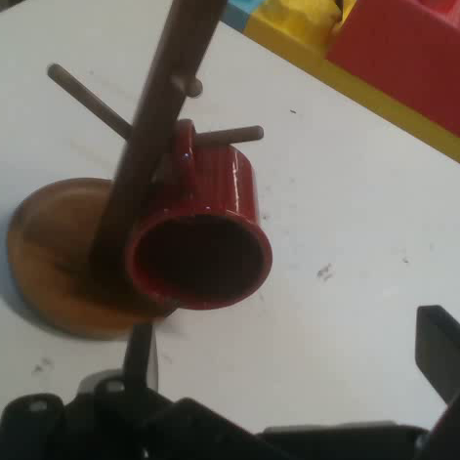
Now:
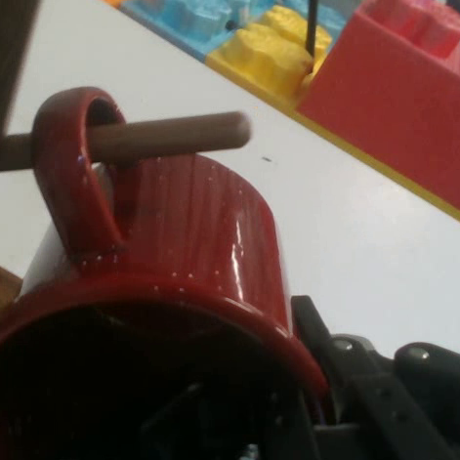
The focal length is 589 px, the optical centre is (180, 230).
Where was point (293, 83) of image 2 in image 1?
[323, 33]
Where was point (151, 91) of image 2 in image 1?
[210, 64]
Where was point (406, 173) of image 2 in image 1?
[416, 108]
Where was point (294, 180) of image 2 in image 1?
[312, 126]
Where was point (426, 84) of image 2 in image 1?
[431, 35]
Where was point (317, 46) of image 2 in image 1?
out of view
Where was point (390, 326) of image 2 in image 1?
[370, 224]
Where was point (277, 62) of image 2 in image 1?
[309, 17]
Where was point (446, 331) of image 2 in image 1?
[411, 227]
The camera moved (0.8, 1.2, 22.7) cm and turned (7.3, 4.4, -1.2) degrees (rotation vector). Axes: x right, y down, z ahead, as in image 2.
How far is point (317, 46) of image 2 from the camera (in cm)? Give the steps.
Match in image 1: out of view, so can't triangulate
Estimated depth ≈ 95.8 cm
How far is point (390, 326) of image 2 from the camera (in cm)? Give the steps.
Match in image 1: (370, 224)
Lens distortion: small
Without the rotation = (370, 224) rotated by (-7.3, -4.4, 1.2) degrees = (322, 302)
Shift in x = 322 - 390 = -68 px
Pixels from centre = 322 - 180 = 142 px
Depth = (focal length * move right - pixels from centre * move ahead) / shift = (589 * 0.8 - 142 * 22.7) / (-68) = (471.2 - 3223.4) / (-68) = -2752.2 / (-68) = 40.5 cm
